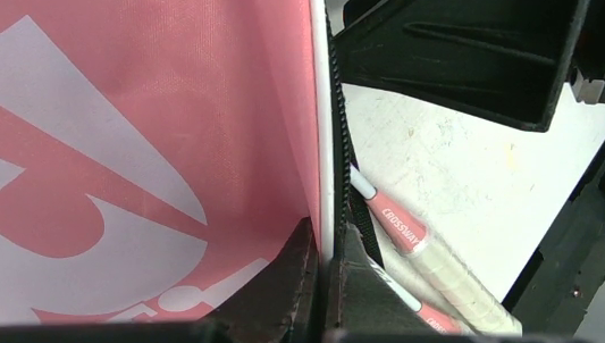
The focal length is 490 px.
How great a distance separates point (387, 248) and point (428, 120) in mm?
79

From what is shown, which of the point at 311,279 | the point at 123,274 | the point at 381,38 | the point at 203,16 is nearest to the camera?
the point at 311,279

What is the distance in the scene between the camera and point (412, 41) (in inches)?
6.51

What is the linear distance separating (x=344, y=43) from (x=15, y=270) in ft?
0.493

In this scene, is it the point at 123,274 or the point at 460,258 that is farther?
the point at 460,258

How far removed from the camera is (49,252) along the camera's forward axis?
198 millimetres

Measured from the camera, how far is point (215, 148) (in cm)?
20.4

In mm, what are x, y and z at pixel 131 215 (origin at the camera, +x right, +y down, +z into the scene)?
(-68, 18, 204)

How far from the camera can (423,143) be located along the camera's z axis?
28.7 centimetres

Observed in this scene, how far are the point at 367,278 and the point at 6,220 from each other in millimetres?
153

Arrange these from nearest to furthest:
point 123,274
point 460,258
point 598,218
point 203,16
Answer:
point 203,16, point 123,274, point 460,258, point 598,218

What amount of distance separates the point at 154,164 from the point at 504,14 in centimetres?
14.1

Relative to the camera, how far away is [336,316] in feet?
0.259

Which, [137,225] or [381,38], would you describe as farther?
[137,225]

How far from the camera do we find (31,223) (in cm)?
19.2

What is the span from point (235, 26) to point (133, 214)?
8.5cm

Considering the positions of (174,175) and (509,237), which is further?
(509,237)

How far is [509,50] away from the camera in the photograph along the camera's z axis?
0.153 m

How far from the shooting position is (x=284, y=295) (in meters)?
0.089

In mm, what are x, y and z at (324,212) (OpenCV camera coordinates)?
(5, 9, 111)

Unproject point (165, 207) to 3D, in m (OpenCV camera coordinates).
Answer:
(-0.056, 0.015, 0.208)

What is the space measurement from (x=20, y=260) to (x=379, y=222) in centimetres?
17.3

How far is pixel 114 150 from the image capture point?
0.196m
